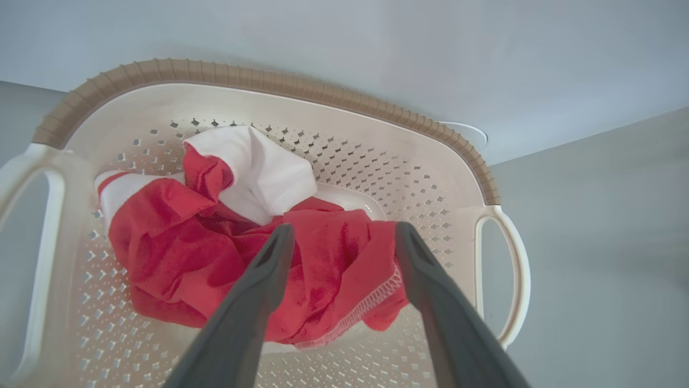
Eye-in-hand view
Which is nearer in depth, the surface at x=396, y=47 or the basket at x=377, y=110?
the surface at x=396, y=47
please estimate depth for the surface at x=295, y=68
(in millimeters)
Maybe 180 millimeters.
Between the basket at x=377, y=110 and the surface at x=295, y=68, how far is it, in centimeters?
Close to 6.6 centimeters.
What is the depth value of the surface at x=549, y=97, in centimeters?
It's roughly 20.0 centimeters from the lens.
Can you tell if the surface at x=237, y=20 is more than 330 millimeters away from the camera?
no
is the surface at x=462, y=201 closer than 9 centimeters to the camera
no
